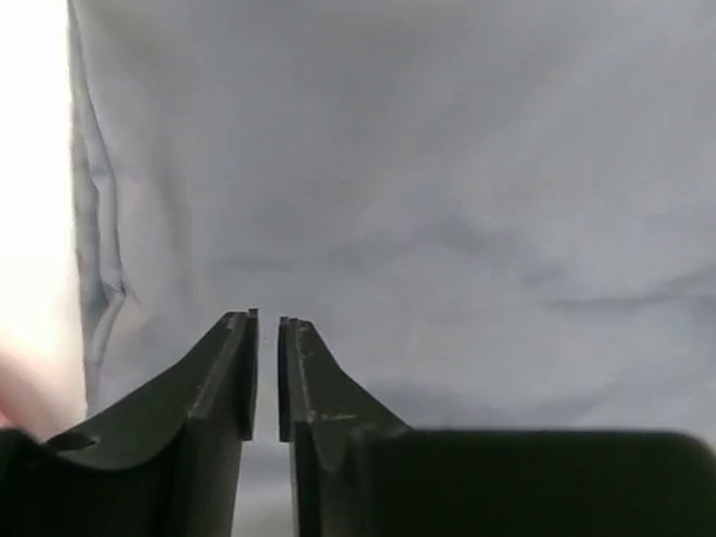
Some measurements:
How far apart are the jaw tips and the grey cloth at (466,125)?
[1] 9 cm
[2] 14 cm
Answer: [2] 14 cm
